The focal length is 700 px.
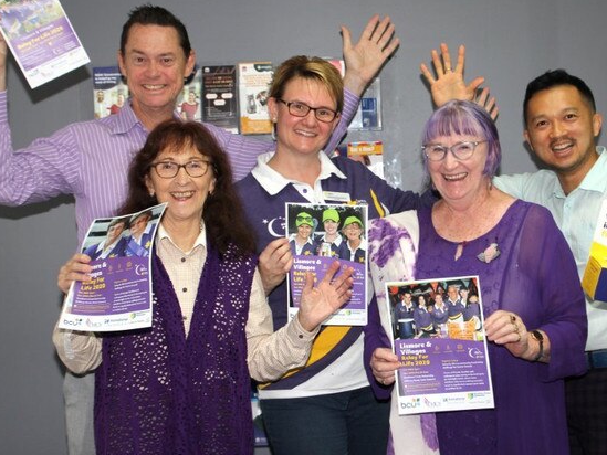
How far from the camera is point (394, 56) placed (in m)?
3.88

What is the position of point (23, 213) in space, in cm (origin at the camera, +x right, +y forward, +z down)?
(-159, 397, -8)

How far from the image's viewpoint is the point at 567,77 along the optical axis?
3.05m

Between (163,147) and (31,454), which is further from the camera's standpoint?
(31,454)

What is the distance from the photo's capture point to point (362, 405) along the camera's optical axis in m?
2.70

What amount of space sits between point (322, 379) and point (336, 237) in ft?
1.75

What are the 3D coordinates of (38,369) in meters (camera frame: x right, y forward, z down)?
(-1.51, 3.99, 0.81)

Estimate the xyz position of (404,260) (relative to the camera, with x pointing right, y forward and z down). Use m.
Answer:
(0.36, 2.50, 0.12)

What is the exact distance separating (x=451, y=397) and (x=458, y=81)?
163cm

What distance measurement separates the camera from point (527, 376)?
7.65ft

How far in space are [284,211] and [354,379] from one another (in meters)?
0.69

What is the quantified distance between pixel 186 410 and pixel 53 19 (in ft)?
5.32

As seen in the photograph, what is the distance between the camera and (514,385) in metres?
2.33

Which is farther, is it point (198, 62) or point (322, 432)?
point (198, 62)

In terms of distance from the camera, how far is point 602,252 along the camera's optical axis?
2.45 meters

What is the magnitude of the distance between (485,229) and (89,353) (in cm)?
141

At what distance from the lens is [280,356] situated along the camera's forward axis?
233 cm

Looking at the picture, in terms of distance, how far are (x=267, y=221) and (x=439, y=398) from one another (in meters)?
0.92

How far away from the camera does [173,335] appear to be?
7.57ft

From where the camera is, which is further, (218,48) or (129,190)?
(218,48)

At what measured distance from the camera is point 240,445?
238 cm
